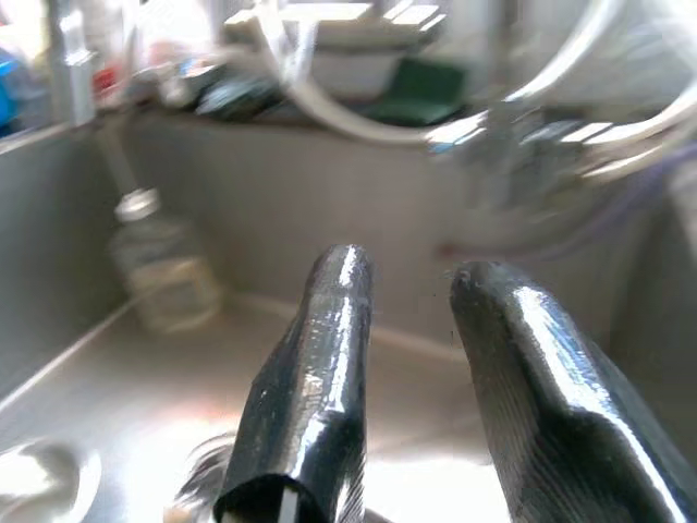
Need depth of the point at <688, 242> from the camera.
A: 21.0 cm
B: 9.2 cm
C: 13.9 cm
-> A
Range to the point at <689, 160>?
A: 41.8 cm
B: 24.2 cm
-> B
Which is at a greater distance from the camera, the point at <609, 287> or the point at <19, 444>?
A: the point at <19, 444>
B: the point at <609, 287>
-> A
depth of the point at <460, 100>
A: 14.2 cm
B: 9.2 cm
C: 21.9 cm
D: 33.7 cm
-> D
